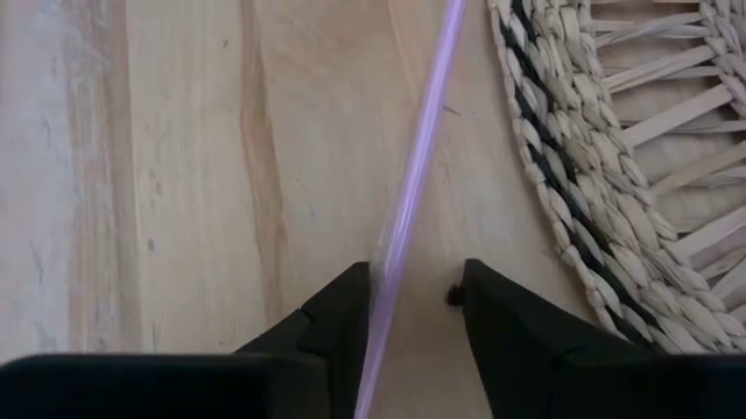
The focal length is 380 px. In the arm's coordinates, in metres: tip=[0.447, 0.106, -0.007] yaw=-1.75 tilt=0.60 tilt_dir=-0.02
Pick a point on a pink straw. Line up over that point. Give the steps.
Pink straw: at (410, 199)
Spot straight below the gripper: (411, 276)
Gap right in the image ≈ 0.001 m
Gap up in the image ≈ 0.024 m
Image right, in the arm's axes = (cos(yaw), sin(yaw)) = (cos(-1.75), sin(-1.75)) = (-0.178, -0.984)
Image up, in the arm's axes = (-sin(yaw), cos(yaw)) = (0.984, -0.178)
Move = gap right · image right + gap up · image up = 0.001 · (-0.178, -0.984) + 0.024 · (0.984, -0.178) = (0.023, -0.005) m
New position = tip + move = (0.447, 0.106) + (0.023, -0.005) = (0.470, 0.101) m
Distance to move = √(0.023² + (-0.005)²) = 0.024 m
Lined up to begin with (within 0.02 m)? 0.024 ≥ 0.02, so no
